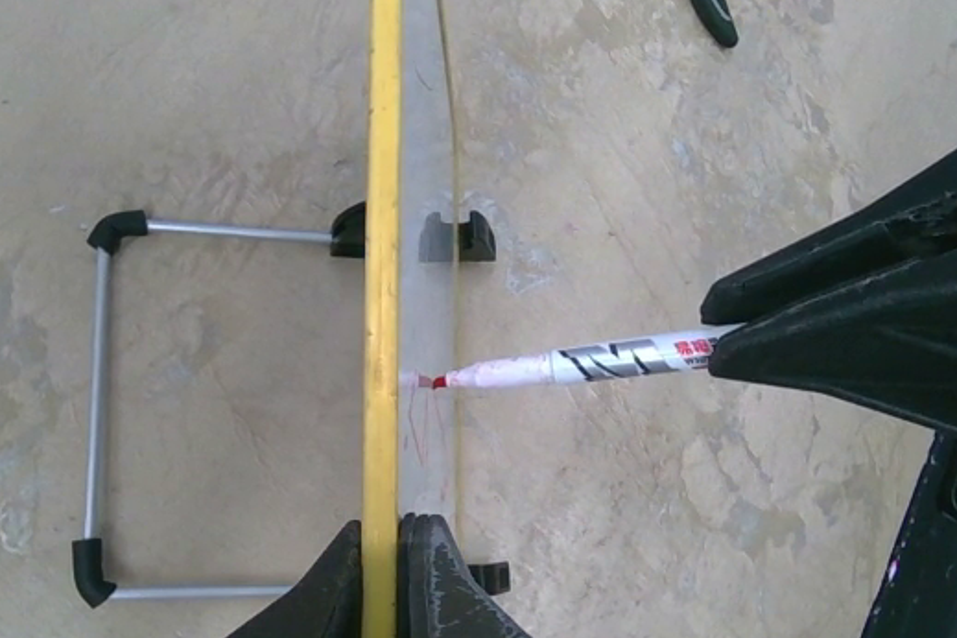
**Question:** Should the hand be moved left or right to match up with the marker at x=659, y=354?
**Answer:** Right

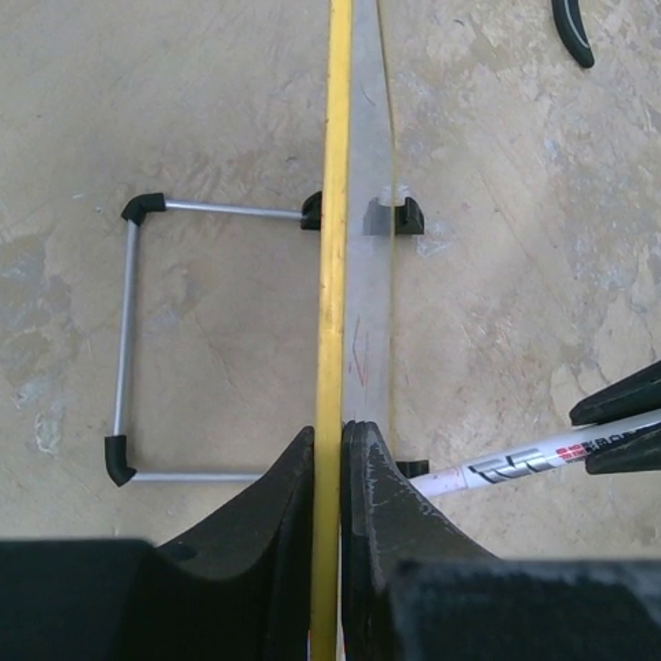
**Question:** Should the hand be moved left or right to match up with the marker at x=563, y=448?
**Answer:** Right

